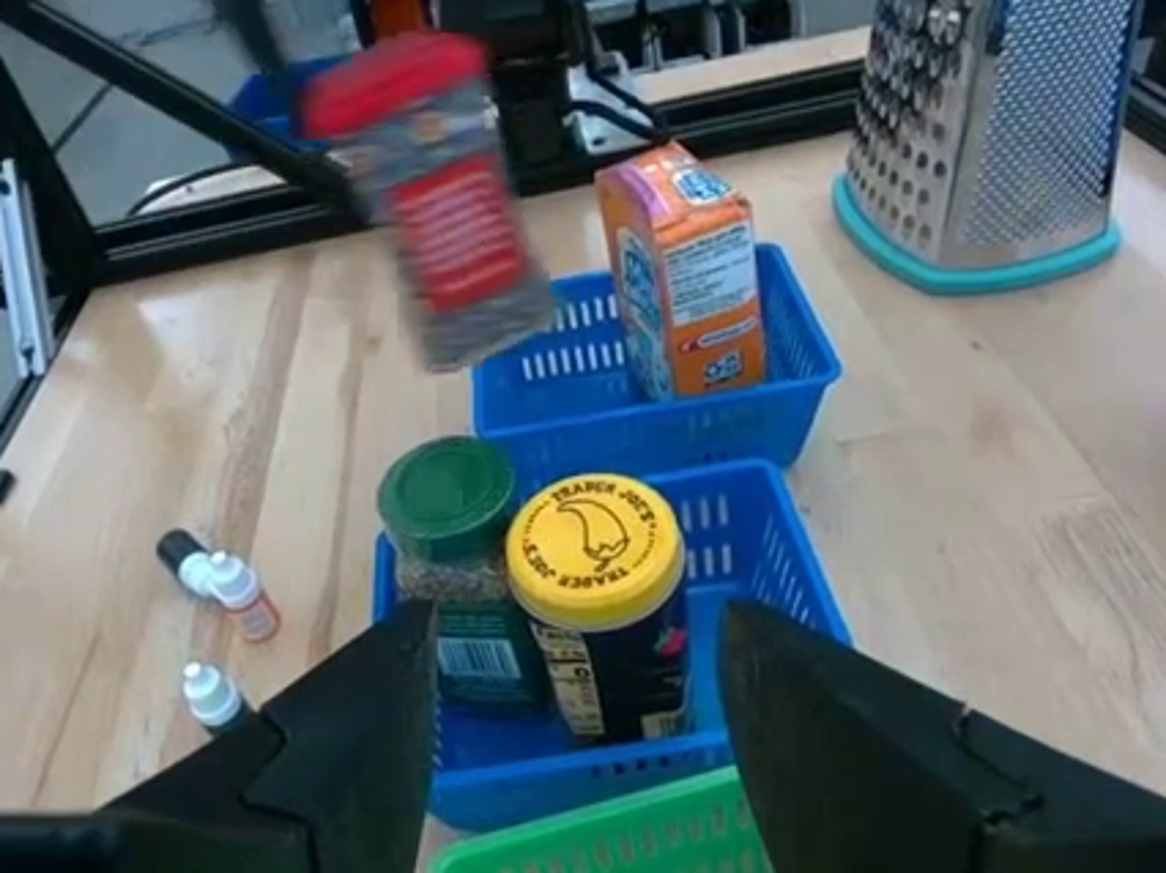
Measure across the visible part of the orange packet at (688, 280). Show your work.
Physical size ≈ 10.3 cm
Edge pixels: (664, 145), (708, 392)
Size in pixels = sqrt((708 - 664)^2 + (392 - 145)^2) = 251 px
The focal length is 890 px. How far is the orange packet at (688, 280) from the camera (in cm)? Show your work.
Depth = focal length * physical size / size in pixels = 890 * 10.3 / 251 = 36.5 cm
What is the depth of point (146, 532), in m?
0.460
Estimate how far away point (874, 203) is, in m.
0.501
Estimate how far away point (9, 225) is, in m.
0.605
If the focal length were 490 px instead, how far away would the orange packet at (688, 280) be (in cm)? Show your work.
Depth = focal length * physical size / size in pixels = 490 * 10.3 / 251 = 20.1 cm
